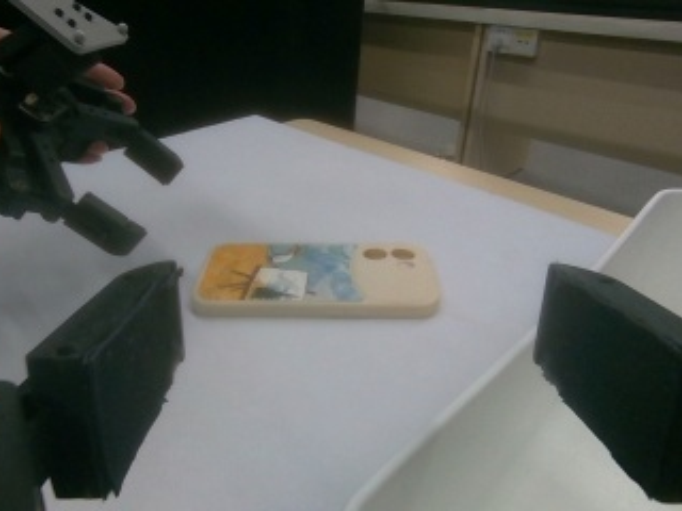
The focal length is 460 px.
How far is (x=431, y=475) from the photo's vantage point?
13.4 cm

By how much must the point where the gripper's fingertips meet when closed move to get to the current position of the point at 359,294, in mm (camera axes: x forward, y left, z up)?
(200, -9, -20)

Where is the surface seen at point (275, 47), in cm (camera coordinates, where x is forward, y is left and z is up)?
(152.7, 21.8, 69.1)

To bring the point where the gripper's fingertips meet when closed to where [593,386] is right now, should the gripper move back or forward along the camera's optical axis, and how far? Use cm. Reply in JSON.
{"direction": "back", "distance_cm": 2.9}

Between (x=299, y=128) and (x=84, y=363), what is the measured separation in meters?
0.687

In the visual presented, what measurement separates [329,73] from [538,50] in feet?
2.247

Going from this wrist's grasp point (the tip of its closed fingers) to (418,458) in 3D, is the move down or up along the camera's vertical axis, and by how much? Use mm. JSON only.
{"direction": "down", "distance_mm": 46}

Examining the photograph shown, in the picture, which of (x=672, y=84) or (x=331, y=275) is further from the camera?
(x=672, y=84)

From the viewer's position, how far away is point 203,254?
37.1cm

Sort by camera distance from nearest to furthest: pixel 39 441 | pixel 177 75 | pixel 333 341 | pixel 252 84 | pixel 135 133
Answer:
pixel 39 441, pixel 333 341, pixel 135 133, pixel 177 75, pixel 252 84

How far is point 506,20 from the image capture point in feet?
5.064

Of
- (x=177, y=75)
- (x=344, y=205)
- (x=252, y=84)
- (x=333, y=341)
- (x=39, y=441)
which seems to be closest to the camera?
(x=39, y=441)

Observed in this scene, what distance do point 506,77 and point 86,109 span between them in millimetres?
1631

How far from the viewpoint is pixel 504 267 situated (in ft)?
1.225

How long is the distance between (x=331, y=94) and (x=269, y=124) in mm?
962

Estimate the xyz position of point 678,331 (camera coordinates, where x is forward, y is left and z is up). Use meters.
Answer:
(0.072, -0.051, -0.011)

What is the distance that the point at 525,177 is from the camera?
7.177ft

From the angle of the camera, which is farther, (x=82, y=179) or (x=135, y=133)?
(x=82, y=179)

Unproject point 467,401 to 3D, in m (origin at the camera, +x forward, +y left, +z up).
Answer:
(0.133, -0.036, -0.041)

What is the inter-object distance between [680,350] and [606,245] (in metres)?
0.385

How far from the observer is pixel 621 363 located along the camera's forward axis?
7.7 cm

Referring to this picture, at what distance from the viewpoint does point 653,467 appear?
71 mm

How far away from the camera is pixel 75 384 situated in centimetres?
5.9

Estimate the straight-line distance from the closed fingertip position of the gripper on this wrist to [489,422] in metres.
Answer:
0.081

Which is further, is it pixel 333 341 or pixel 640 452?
pixel 333 341

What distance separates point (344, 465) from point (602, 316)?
168 millimetres

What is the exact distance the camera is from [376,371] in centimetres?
27.0
